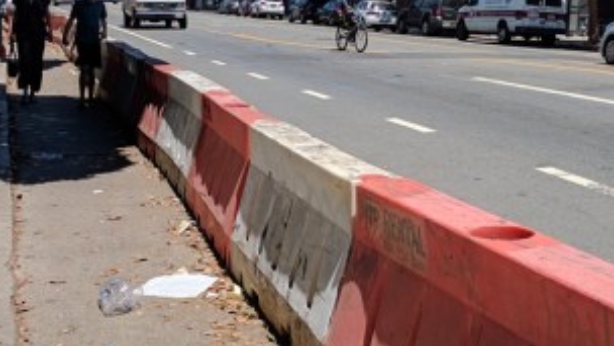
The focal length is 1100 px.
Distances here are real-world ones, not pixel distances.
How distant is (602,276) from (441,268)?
810mm

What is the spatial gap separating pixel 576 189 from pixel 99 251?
4090 mm

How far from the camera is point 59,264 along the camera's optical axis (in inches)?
298

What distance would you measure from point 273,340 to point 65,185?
5156mm

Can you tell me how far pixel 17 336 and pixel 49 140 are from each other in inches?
303

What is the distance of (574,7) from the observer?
43198 millimetres

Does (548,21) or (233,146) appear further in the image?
(548,21)

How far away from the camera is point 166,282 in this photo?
696cm

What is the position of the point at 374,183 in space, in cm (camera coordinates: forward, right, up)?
(476, 29, -4)

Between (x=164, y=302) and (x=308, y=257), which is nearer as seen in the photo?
(x=308, y=257)

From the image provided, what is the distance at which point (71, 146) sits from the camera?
42.1 ft

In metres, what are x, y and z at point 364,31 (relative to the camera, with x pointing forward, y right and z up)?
(28.24, 1.48, 3.63)

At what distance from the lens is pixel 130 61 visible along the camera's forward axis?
539 inches

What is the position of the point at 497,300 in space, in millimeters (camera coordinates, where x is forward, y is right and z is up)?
(3521, 611, -408)

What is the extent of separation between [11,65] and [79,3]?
319 cm

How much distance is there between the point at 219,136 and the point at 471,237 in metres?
4.55

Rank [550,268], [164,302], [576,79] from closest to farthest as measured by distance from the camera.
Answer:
1. [550,268]
2. [164,302]
3. [576,79]

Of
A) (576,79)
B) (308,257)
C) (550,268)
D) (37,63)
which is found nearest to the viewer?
(550,268)

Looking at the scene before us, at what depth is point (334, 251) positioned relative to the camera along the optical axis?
502 cm

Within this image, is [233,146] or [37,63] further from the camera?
[37,63]

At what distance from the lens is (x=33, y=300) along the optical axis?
6708 mm

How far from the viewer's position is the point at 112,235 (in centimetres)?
833

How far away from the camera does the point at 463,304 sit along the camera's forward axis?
3.77 m
